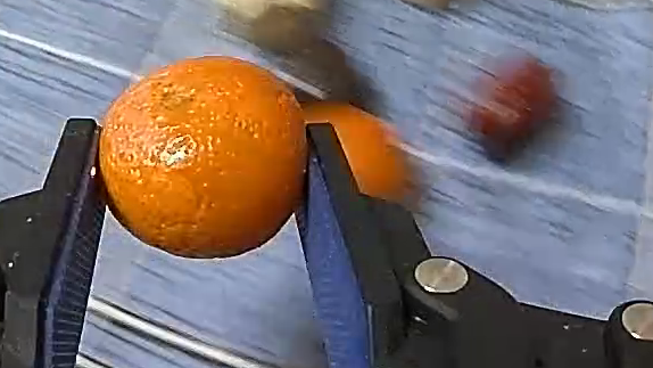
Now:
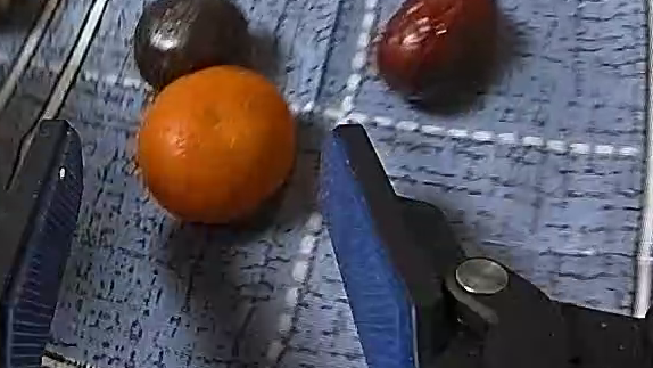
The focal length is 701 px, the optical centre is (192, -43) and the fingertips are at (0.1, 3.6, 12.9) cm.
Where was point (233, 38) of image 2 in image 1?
[341, 84]
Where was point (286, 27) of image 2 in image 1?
[387, 82]
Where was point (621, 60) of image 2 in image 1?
[637, 139]
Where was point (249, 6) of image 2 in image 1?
[356, 60]
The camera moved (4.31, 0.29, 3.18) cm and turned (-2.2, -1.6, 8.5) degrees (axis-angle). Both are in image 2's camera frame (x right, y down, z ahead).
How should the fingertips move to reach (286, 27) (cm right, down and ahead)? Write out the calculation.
In image 1: (387, 82)
Lens distortion: small
With the camera's turn undone = (387, 82) rotated by (2.2, 1.6, -8.5) degrees = (422, 24)
Parallax in x = 422 - 286 = 136 px
Pixels from centre = 422 - 192 = 230 px
Depth = (focal length * move right - pixels from centre * move ahead) / parallax = (701 * 4.31 - 230 * 3.18) / 136 = (3021.31 - 731.4) / 136 = 2289.91 / 136 = 16.8 cm
Right of the camera = (x - centre x) * depth / focal length = (286 - 192) * 16.8 / 701 = 2.3 cm
Down from the camera = (y - centre y) * depth / focal length = (27 - (-43)) * 16.8 / 701 = 1.7 cm
Offset = (right, down, depth) - fingertips = (2.3, 1.7, 16.8) - (0.1, 3.6, 12.9) = (2.2, -1.9, 3.9) cm
If I closed now, would that point be between the fingertips? no
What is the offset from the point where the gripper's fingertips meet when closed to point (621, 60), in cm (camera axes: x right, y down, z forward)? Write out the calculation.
In image 1: (637, 139)
Lens distortion: too large to triangulate
Depth ≈ 13.7 cm
Right of the camera ≈ 9.8 cm
Down from the camera ≈ 2.4 cm
Offset = (right, down, depth) - fingertips = (9.8, 2.4, 13.7) - (0.1, 3.6, 12.9) = (9.7, -1.2, 0.8) cm
If I closed now, would that point be between the fingertips? no
